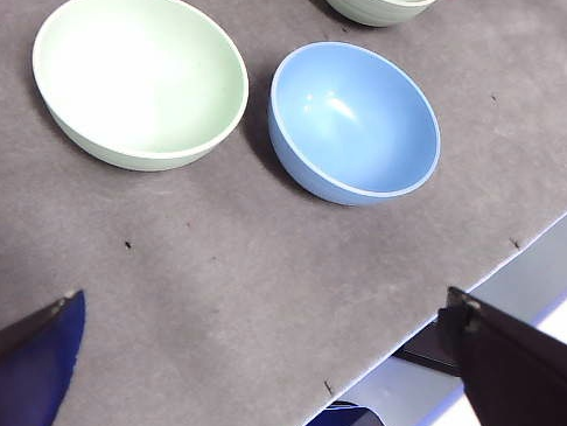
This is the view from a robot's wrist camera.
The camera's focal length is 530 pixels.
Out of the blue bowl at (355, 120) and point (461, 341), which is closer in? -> point (461, 341)
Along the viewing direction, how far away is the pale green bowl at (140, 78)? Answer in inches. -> 15.6
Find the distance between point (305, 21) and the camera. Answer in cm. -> 50.6
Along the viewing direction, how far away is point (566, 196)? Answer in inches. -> 20.4
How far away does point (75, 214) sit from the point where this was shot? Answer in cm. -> 34.3
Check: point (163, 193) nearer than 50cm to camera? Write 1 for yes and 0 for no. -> 1
